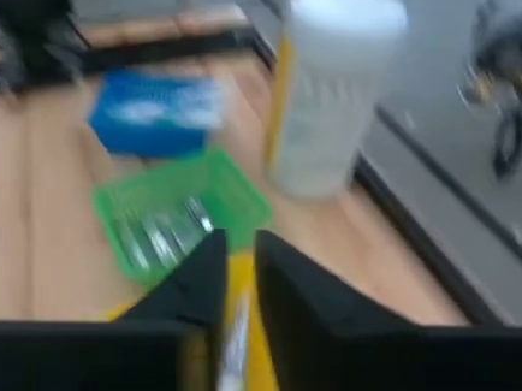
<question>Does a 0.2 m opening suffice to grasp the blue bin across its width?</question>
<answer>Yes</answer>
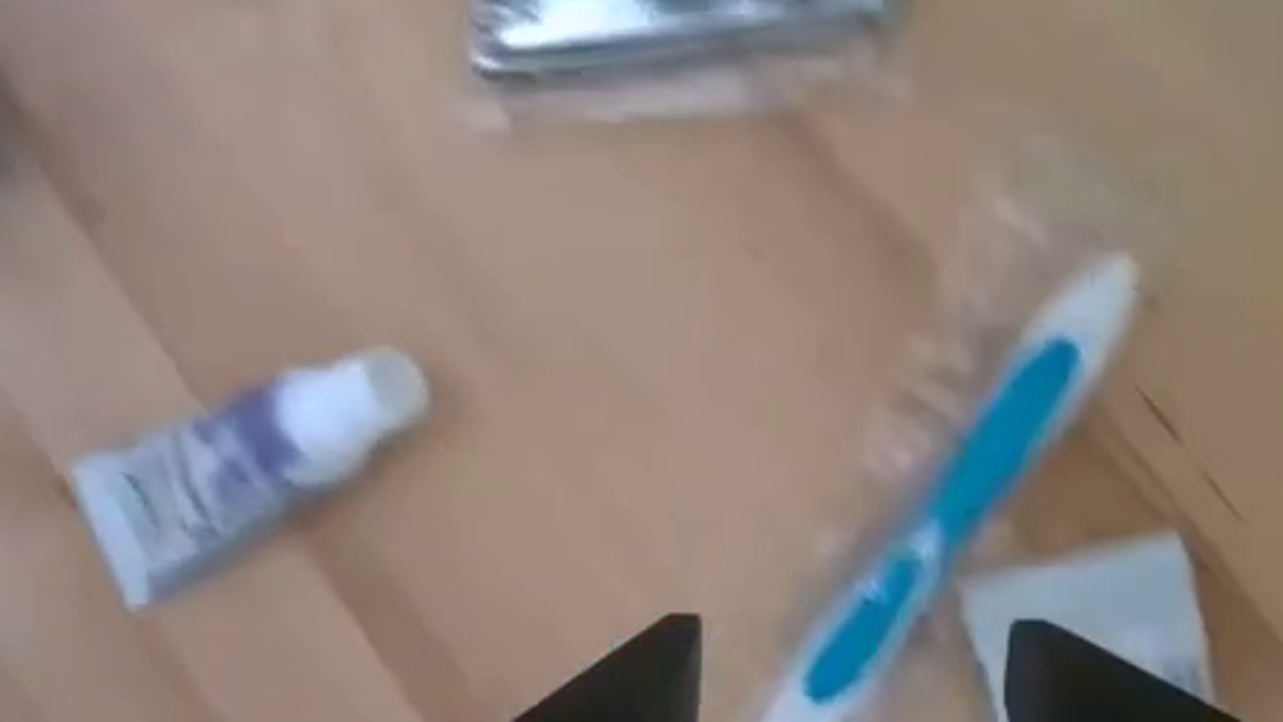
<question>Does a 0.042 m opening suffice to grasp the small toothpaste tube across its width?</question>
<answer>Yes</answer>
